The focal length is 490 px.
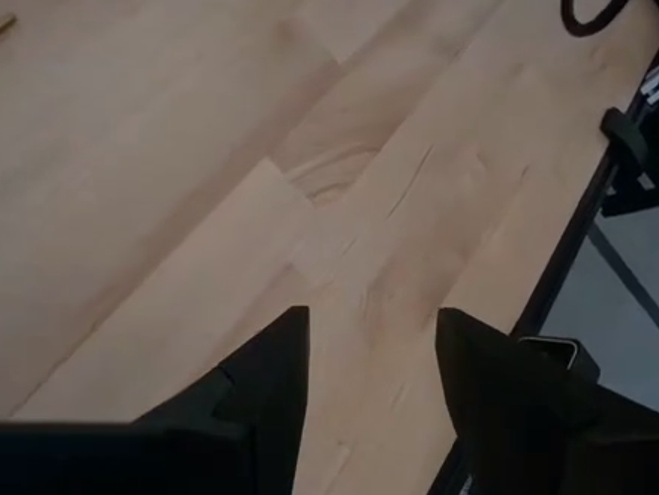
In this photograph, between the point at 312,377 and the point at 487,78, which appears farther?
the point at 487,78

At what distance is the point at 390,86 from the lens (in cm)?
31.2

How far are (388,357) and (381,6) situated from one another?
22.5 cm

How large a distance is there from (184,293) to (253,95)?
11.4 cm

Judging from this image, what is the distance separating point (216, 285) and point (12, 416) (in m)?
0.10

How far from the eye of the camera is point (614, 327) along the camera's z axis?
1.74 meters

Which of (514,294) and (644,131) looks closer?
(514,294)

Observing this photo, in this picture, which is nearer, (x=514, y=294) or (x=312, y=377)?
(x=312, y=377)

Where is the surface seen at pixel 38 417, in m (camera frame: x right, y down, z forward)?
(-0.121, 0.070, 0.201)

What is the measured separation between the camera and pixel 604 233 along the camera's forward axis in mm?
1797

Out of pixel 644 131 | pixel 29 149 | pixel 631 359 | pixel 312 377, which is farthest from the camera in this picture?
pixel 631 359

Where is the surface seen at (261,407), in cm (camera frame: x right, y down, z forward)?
(-0.9, 2.0, 6.2)

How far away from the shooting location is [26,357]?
0.20 m

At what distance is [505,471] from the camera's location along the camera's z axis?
0.07 m

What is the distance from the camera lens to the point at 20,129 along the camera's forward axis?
21.2 cm

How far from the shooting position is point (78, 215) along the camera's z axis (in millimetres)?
218

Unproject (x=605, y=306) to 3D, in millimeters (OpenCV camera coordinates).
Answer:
(1004, 215, 1737)

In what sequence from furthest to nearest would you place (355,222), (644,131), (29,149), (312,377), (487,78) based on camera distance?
(644,131) > (487,78) > (355,222) > (312,377) > (29,149)

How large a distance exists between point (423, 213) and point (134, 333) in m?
0.18

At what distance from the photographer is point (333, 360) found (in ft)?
0.88

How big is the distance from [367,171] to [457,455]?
0.595 feet

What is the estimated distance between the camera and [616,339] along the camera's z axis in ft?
5.71

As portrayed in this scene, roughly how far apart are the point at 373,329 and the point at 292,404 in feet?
0.67
